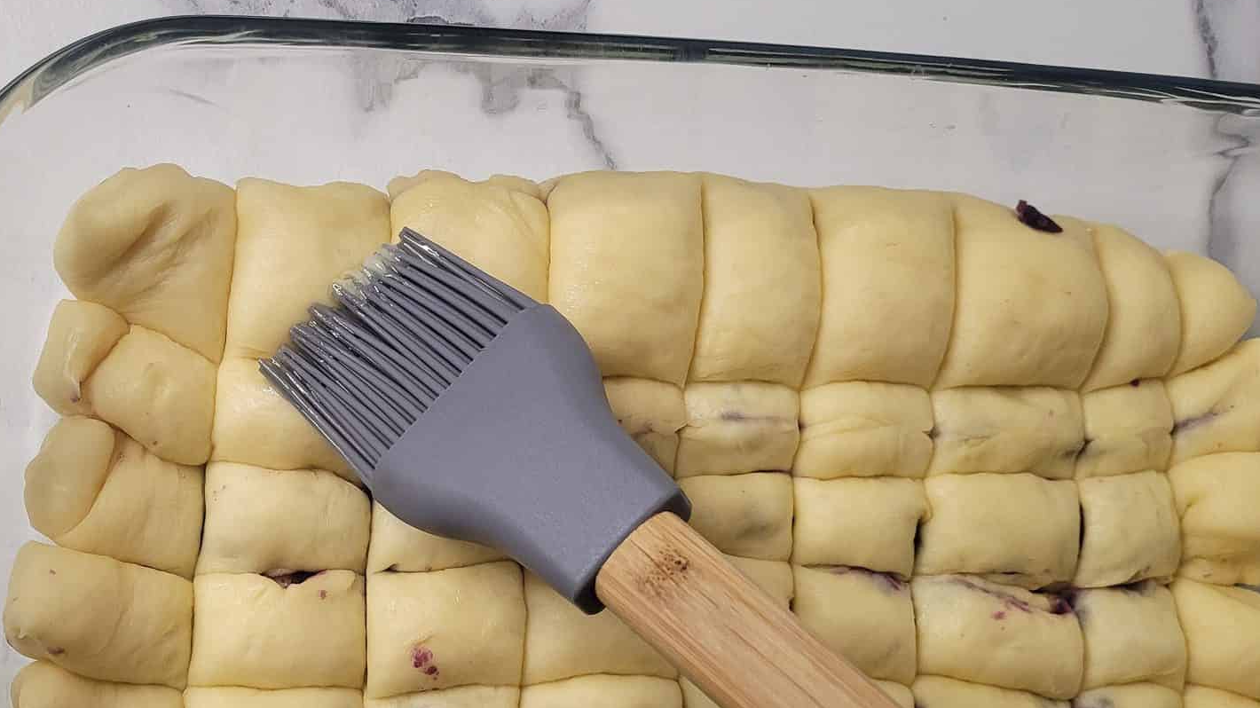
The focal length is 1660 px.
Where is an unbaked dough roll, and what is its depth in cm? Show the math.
Location: (628, 267)
Opposite edges: (609, 171), (652, 378)
Span in the image = sqrt((652 - 609)^2 + (378 - 171)^2) = 211 px
True span ≈ 4.2 cm
Depth = focal length * true span / span in the image = 1660 * 4.2 / 211 = 33.0 cm
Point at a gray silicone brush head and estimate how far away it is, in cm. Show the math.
Location: (474, 414)
Opposite edges: (318, 305), (626, 534)
Span in the image = sqrt((626 - 318)^2 + (534 - 305)^2) = 384 px
True span ≈ 7.1 cm
Depth = focal length * true span / span in the image = 1660 * 7.1 / 384 = 30.7 cm
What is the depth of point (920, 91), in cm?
37.2
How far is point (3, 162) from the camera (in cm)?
34.7
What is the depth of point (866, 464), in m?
0.34
